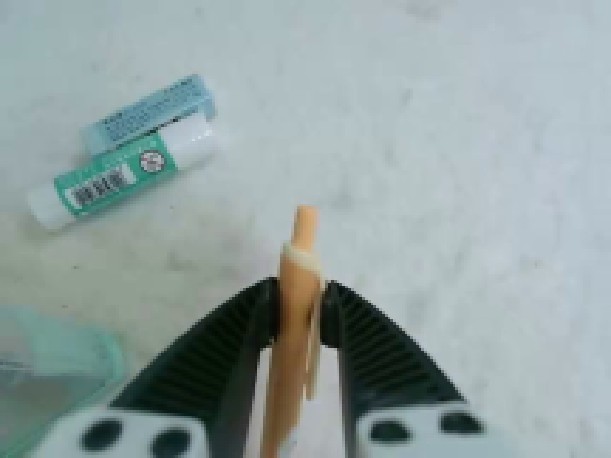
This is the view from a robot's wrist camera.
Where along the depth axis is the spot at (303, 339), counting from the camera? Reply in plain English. Approximately 13.6 cm.
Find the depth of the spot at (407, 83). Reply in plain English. Roughly 23.5 cm from the viewpoint.
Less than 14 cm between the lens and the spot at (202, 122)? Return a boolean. False
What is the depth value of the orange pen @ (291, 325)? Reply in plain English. 13.4 cm or so.
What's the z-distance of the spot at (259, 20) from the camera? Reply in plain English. Its depth is about 24.7 cm.
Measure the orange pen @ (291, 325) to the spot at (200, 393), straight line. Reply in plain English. Just about 5.0 cm.
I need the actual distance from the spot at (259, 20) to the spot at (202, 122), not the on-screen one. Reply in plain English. It comes to 9.0 cm.
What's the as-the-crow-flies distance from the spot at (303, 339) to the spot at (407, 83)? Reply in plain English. Estimated: 16.1 cm.
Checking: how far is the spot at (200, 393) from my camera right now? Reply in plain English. The spot at (200, 393) sits about 8.7 cm away.
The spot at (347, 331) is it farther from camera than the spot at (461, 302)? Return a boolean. False
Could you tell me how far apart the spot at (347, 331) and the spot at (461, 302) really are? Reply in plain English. 10.8 cm or so.
